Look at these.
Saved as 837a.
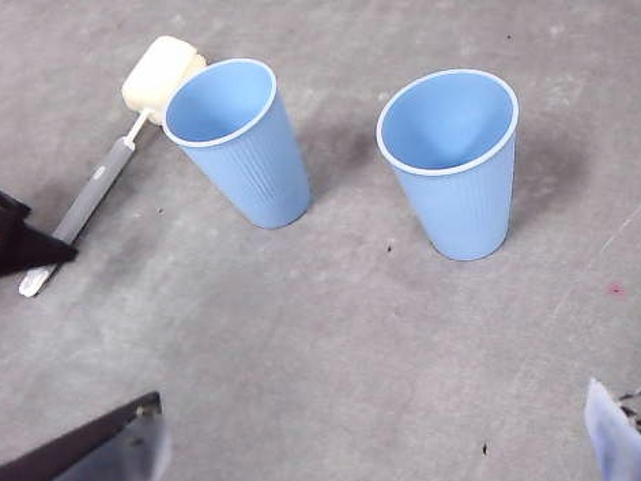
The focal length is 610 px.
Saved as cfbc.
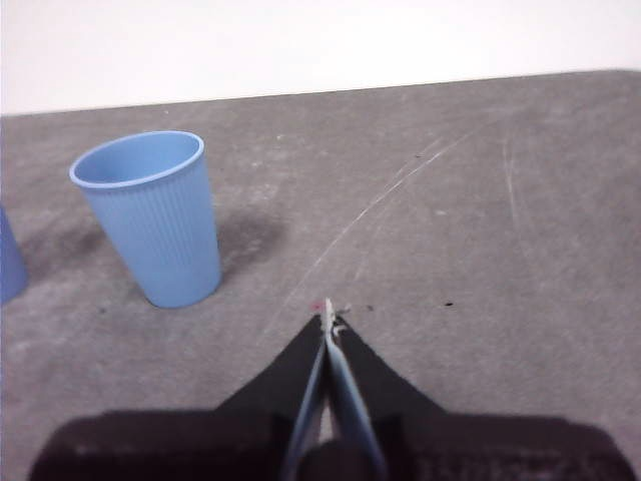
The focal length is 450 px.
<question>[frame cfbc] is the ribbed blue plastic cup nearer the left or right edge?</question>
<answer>left</answer>
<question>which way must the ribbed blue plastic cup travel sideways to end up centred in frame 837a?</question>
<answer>left</answer>
